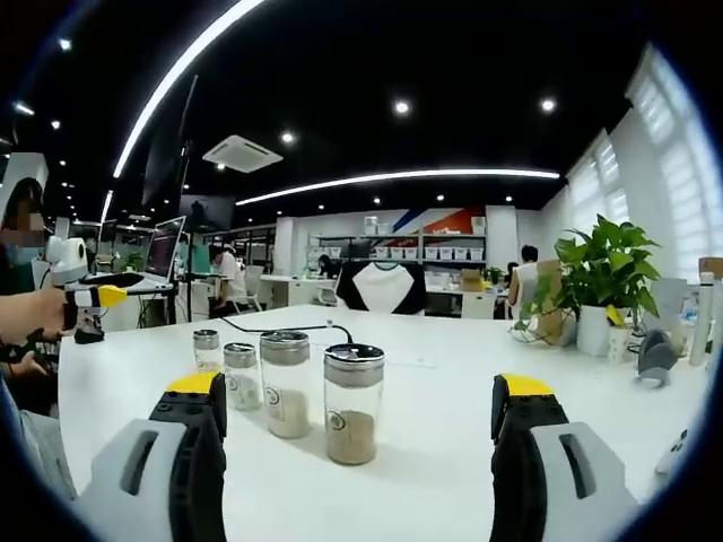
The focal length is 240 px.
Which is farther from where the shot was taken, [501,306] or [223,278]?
[501,306]

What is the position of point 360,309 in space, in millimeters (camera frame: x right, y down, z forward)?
(12, 197, 1207)

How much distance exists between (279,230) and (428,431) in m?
5.788

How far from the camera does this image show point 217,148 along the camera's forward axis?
96.39 inches

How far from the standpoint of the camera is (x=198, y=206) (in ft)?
5.609

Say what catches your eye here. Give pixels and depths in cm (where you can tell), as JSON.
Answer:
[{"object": "potted green plant", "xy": [603, 282]}, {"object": "white bench", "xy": [440, 452], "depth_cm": 19.2}]

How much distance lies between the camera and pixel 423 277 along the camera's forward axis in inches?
48.33

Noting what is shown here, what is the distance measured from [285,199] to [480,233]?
4404 millimetres

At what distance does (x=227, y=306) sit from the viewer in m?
2.205

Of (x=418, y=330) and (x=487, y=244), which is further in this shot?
(x=487, y=244)

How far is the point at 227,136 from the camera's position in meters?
2.557

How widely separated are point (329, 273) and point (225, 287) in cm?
261.0

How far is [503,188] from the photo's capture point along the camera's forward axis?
4.154 metres

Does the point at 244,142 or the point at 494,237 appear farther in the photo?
the point at 494,237

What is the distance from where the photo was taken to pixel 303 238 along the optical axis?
572.2 cm

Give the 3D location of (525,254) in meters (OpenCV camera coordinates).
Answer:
(1.861, -0.185, 2.182)

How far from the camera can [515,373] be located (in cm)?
37.0

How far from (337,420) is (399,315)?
917 millimetres
